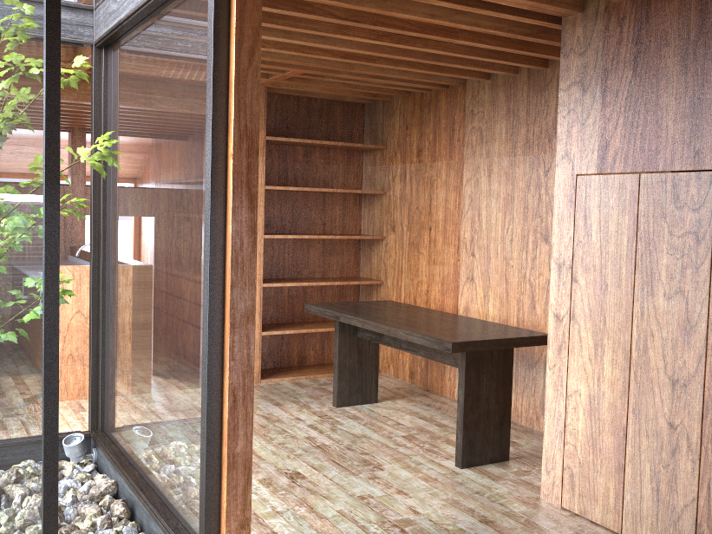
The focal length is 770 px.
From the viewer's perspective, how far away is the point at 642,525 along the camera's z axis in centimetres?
323

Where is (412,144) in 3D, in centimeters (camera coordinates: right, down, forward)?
(45, -98, 612)

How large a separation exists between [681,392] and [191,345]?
6.47 feet

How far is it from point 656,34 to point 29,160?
2.45 meters

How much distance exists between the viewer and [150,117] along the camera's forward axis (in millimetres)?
3645

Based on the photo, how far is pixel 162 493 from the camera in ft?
11.6

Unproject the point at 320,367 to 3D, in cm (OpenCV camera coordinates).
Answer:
(-30, 86, 655)

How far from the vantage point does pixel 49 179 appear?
246 centimetres

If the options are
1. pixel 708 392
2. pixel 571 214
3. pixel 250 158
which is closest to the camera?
pixel 250 158

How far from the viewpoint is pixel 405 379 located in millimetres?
6249

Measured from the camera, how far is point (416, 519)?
3.44 meters

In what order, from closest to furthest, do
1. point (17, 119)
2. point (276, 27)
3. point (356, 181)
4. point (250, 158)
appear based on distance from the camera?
point (17, 119)
point (250, 158)
point (276, 27)
point (356, 181)

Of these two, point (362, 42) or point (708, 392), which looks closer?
point (708, 392)

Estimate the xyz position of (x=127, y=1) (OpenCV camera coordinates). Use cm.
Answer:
(-111, -130, 373)

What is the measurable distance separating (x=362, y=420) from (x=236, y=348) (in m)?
2.45

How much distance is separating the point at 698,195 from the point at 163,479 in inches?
102

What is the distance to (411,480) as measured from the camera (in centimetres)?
394

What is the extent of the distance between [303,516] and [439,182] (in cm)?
308

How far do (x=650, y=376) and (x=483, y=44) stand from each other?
202cm

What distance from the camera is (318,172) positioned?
21.5 feet

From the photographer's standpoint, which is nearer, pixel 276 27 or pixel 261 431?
pixel 276 27

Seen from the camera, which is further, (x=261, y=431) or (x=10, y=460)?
(x=261, y=431)

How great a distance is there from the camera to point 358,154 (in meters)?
6.74
